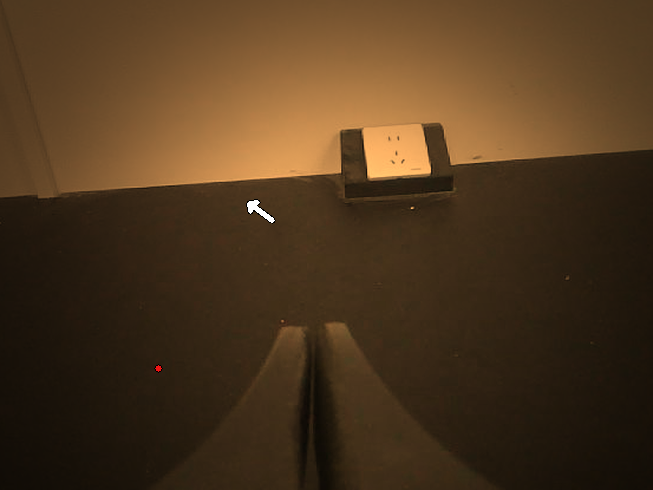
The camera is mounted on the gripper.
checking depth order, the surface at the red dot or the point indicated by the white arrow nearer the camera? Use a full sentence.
Checking the surface at the red dot against the point indicated by the white arrow, the one with less depth is the surface at the red dot.
